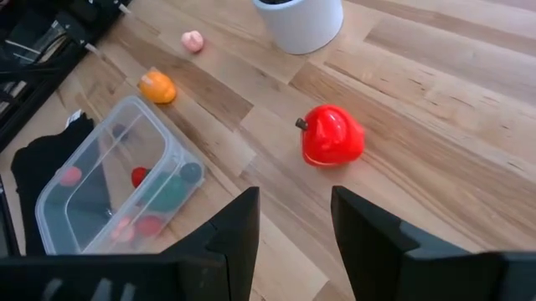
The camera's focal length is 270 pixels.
To bring the red toy fruit near (x=332, y=130) within the gripper's grasp, should the gripper travel toward the camera image's left side? No.
If the next step is grabbing the red toy fruit near (x=332, y=130), which way, left or right in the camera image, should the gripper head? Right.
